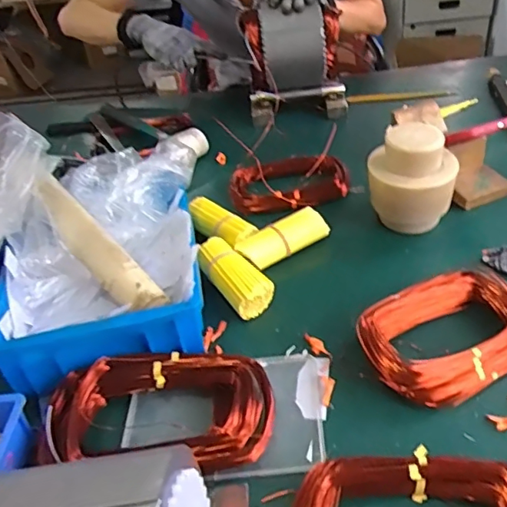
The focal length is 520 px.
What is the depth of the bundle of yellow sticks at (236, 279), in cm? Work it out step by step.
Opposite edges: (206, 239), (265, 310)
Physical size ≈ 11.0 cm
Size in pixels = √((265 - 206)² + (310 - 239)²) = 92 px
Depth = focal length · physical size / size in pixels = 520 · 11.0 / 92 = 62.2 cm
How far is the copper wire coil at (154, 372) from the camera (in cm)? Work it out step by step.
Opposite edges: (47, 405), (274, 417)
Physical size ≈ 20.9 cm
Size in pixels = √((274 - 47)² + (417 - 405)²) = 227 px
Depth = focal length · physical size / size in pixels = 520 · 20.9 / 227 = 47.9 cm
